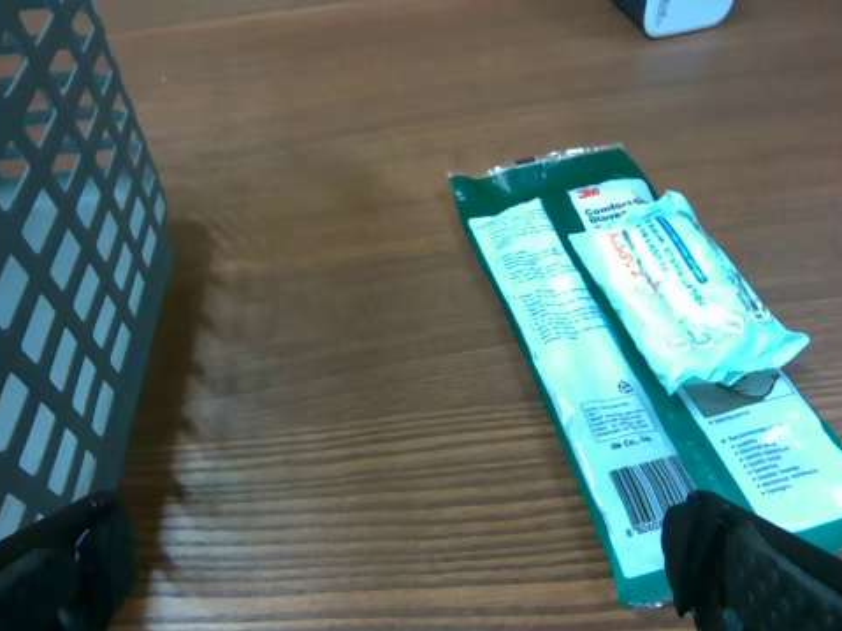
[INFO] lateral correction for the packet seen at <735, 440>: Right.
[INFO] forward reach from the gripper tips to the packet seen at <735, 440>: 16 cm.
